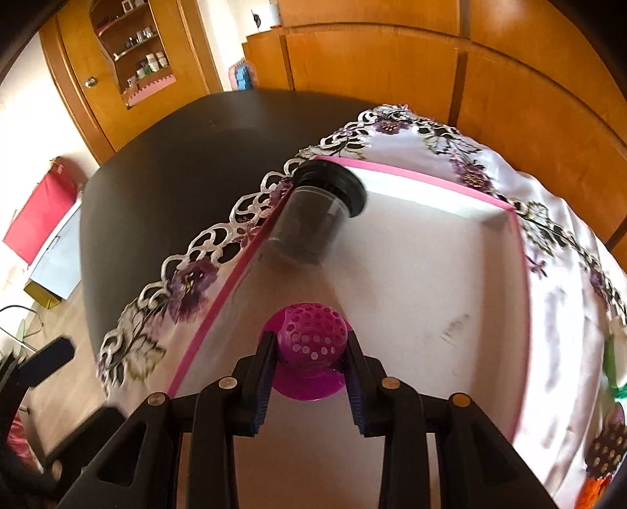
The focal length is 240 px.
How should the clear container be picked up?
Gently, gripping around its sides

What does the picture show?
A black gripper holds a magenta object with a dotted, rounded top over a white, pink-edged tray, with a black-capped clear container nearby on a table with a floral-edged cloth.

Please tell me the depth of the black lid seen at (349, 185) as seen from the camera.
15.2 cm

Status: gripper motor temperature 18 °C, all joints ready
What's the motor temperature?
18 °C

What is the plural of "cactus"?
Cacti or cactuses

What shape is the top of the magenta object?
Rounded, like a dome

